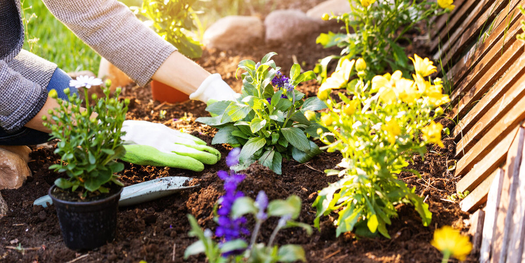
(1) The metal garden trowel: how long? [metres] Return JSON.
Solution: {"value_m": 0.29}
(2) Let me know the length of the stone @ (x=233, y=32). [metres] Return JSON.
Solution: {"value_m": 0.19}
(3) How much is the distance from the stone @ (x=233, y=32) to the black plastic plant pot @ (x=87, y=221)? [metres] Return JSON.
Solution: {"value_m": 1.02}
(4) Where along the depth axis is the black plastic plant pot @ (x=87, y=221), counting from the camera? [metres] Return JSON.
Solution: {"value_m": 0.91}
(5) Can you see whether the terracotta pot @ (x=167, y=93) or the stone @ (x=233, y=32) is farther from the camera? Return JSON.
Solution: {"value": "stone"}
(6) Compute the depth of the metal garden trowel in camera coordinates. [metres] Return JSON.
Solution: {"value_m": 1.04}
